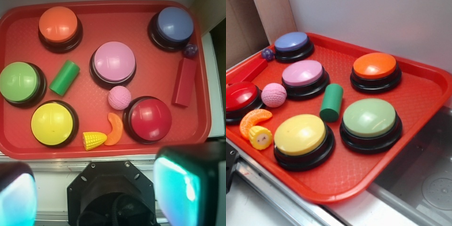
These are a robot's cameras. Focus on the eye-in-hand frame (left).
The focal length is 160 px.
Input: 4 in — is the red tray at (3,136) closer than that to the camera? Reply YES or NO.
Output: NO
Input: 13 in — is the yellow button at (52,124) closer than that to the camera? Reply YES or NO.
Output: YES
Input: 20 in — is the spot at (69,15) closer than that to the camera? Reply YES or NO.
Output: YES
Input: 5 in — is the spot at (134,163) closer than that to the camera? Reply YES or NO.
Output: NO
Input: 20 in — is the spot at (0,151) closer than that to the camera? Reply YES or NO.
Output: YES
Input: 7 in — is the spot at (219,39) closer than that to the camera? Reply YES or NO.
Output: NO
